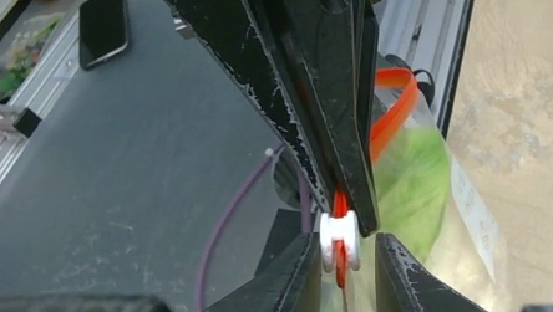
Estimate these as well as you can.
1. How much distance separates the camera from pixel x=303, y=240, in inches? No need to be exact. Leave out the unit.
5
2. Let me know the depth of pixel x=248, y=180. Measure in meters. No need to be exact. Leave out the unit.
0.54
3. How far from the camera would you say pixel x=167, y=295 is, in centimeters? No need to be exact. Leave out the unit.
51
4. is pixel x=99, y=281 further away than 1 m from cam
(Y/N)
N.
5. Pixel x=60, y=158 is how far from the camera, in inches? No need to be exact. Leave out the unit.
27
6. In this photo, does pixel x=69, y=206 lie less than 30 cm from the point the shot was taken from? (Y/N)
N.
